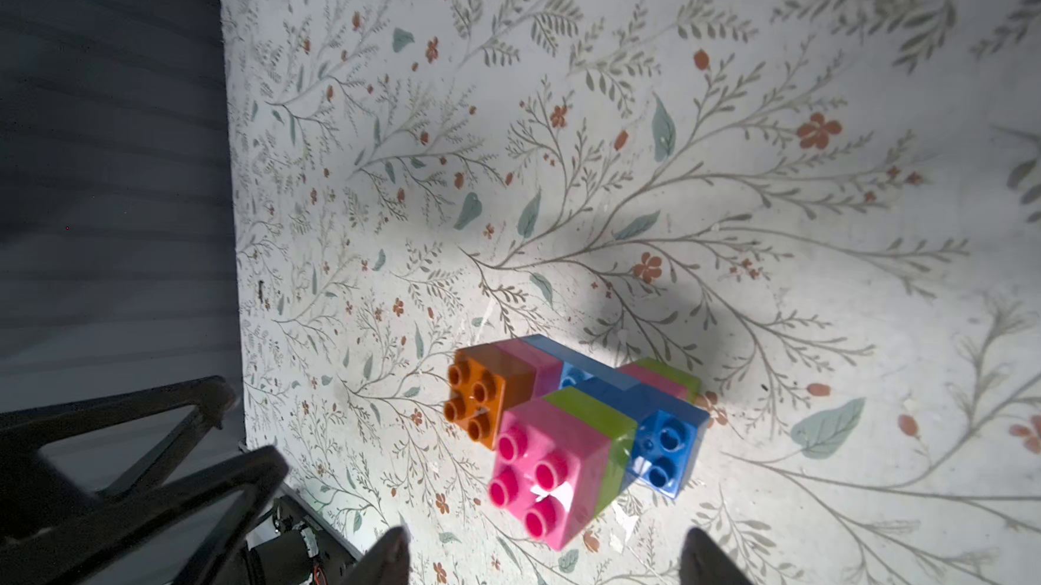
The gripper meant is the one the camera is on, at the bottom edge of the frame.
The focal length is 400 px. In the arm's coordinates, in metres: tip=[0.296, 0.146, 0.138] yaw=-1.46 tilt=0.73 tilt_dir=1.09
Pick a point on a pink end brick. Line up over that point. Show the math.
Pink end brick: at (551, 452)
Where the gripper would land: (667, 449)
Gap right in the picture ~ -0.014 m
Gap up in the picture ~ 0.013 m
Picture right, in the arm's axes = (cos(yaw), sin(yaw)) = (cos(-1.46), sin(-1.46)) = (0.111, -0.994)
Picture up, in the arm's axes = (-sin(yaw), cos(yaw)) = (0.994, 0.111)
Move = gap right * picture right + gap up * picture up = -0.014 * (0.111, -0.994) + 0.013 * (0.994, 0.111) = (0.011, 0.015) m
New position = tip + move = (0.296, 0.146) + (0.011, 0.015) = (0.307, 0.161) m
Length of the move = sqrt(0.011**2 + 0.015**2) = 0.019 m
Lined up before the move (within 0.02 m)? 0.019 < 0.02, so yes
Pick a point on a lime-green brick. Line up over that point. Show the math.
Lime-green brick: at (661, 369)
Where the gripper would land: (667, 449)
Gap right in the picture ~ -0.021 m
Gap up in the picture ~ 0.019 m
Picture right, in the arm's axes = (cos(yaw), sin(yaw)) = (cos(-1.46), sin(-1.46)) = (0.111, -0.994)
Picture up, in the arm's axes = (-sin(yaw), cos(yaw)) = (0.994, 0.111)
Move = gap right * picture right + gap up * picture up = -0.021 * (0.111, -0.994) + 0.019 * (0.994, 0.111) = (0.017, 0.023) m
New position = tip + move = (0.296, 0.146) + (0.017, 0.023) = (0.313, 0.169) m
Length of the move = sqrt(0.017**2 + 0.023**2) = 0.029 m
Lined up before the move (within 0.02 m)? 0.029 >= 0.02, so no
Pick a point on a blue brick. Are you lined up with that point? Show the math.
Blue brick: at (579, 366)
Where the gripper would land: (667, 449)
Gap right in the picture ~ -0.041 m
Gap up in the picture ~ 0.026 m
Picture right, in the arm's axes = (cos(yaw), sin(yaw)) = (cos(-1.46), sin(-1.46)) = (0.111, -0.994)
Picture up, in the arm's axes = (-sin(yaw), cos(yaw)) = (0.994, 0.111)
Move = gap right * picture right + gap up * picture up = -0.041 * (0.111, -0.994) + 0.026 * (0.994, 0.111) = (0.021, 0.044) m
New position = tip + move = (0.296, 0.146) + (0.021, 0.044) = (0.317, 0.190) m
Length of the move = sqrt(0.021**2 + 0.044**2) = 0.049 m
Lined up (within 0.02 m)? 0.049 >= 0.02, so no
